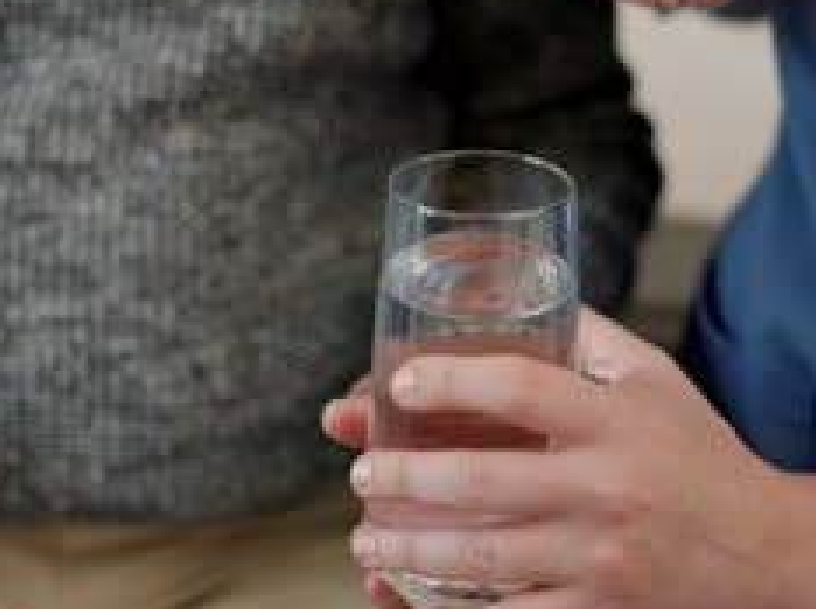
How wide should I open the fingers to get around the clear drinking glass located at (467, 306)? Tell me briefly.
I'd say 6.2 centimetres.
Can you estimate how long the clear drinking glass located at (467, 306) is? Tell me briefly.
It measures roughly 14.5 centimetres.
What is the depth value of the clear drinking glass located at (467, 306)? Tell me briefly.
Estimated at 85.6 centimetres.
